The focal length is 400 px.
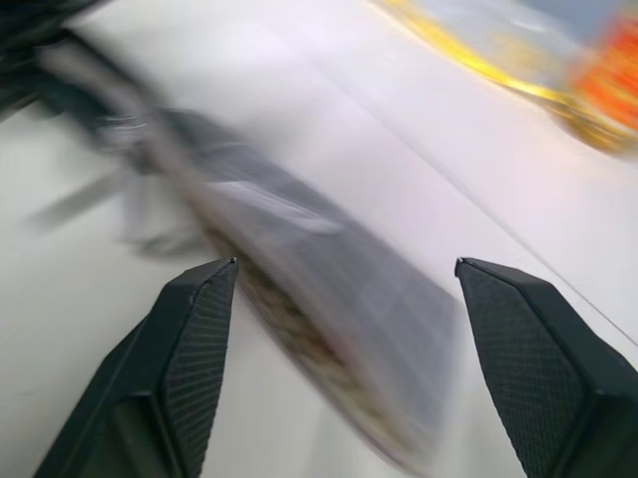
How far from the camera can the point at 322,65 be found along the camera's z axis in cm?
34.9

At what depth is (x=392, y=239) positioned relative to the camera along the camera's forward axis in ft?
0.790

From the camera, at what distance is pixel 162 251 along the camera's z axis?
0.188m

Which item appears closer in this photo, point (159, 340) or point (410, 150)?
point (159, 340)

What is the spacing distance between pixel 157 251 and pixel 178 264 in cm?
1.3

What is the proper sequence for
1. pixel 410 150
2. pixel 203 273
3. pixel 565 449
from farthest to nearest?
pixel 410 150 > pixel 203 273 > pixel 565 449

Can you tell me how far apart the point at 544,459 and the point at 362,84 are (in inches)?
13.11

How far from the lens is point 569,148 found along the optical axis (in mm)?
371

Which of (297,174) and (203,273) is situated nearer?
(203,273)

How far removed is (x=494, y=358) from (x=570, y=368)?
24 millimetres

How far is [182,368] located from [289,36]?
0.364 meters

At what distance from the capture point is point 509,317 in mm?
77

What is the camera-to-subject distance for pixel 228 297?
0.314 ft

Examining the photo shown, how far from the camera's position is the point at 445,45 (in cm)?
42.0

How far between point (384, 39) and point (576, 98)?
0.197 meters

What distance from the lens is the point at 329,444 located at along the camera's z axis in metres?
0.156

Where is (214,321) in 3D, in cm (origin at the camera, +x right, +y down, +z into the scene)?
(-2.1, 1.7, 8.3)

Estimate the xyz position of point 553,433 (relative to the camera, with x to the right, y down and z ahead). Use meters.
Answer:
(0.039, 0.032, 0.064)

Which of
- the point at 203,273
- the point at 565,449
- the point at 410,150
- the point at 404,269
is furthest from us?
the point at 410,150

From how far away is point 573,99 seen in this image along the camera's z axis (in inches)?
14.98

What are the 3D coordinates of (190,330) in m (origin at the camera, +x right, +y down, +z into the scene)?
(-0.021, 0.016, 0.068)

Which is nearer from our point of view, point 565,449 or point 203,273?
point 565,449

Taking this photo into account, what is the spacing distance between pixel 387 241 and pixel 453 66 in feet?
0.875
